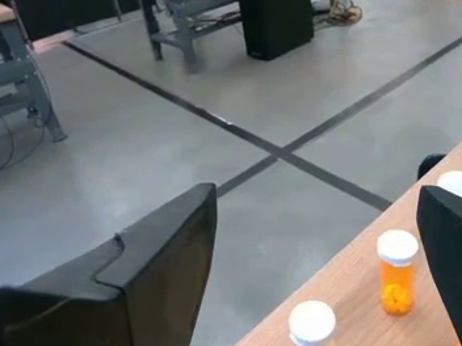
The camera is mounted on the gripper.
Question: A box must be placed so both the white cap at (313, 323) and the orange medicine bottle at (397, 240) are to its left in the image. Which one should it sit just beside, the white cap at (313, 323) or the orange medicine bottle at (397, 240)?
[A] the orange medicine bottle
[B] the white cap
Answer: [A] the orange medicine bottle

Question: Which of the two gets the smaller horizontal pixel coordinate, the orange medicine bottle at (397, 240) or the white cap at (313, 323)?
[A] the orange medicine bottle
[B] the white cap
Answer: [B] the white cap

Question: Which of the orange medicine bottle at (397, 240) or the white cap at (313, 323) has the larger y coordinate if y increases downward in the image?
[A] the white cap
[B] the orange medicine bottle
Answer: [A] the white cap

